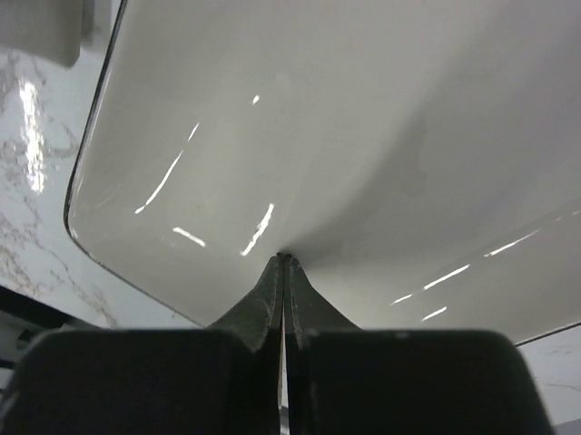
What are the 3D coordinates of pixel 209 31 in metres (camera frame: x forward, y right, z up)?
(0.106, -0.024, 0.056)

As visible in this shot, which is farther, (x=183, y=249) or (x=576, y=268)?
(x=183, y=249)

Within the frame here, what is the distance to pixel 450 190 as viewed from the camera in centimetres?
12.3

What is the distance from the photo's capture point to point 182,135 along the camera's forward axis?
131mm

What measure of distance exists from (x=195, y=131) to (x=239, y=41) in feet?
0.121

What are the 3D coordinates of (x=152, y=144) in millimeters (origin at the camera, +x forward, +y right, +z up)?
(136, -52, 28)

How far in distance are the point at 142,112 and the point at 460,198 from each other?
0.118m

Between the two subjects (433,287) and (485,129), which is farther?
(433,287)

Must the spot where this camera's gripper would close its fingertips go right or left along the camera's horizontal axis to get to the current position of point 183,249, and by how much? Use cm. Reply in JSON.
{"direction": "left", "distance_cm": 4.8}

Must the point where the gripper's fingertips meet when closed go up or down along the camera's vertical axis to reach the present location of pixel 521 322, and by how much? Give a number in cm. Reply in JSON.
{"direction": "down", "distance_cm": 2.5}

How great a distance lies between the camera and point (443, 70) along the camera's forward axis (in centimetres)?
10.0

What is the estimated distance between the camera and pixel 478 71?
0.098 metres

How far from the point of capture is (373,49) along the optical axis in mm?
100

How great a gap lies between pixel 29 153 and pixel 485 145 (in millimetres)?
183

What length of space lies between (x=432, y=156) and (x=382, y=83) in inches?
1.17

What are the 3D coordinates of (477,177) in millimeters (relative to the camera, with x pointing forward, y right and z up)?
(118, 63, 14)

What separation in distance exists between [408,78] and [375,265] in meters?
0.078

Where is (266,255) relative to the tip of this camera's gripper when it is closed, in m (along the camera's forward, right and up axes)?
(0.012, -0.008, 0.004)

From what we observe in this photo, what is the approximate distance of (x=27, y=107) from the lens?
140 mm

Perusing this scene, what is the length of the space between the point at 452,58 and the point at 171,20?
83 mm

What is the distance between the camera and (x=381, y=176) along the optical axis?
125 millimetres

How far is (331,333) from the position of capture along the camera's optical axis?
0.112 ft

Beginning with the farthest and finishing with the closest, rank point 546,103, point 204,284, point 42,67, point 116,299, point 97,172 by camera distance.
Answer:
1. point 116,299
2. point 204,284
3. point 97,172
4. point 42,67
5. point 546,103

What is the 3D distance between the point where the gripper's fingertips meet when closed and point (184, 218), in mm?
49

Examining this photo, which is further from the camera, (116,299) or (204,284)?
(116,299)

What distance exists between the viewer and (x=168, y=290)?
19.6 cm

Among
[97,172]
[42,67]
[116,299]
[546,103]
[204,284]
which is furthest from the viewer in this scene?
[116,299]
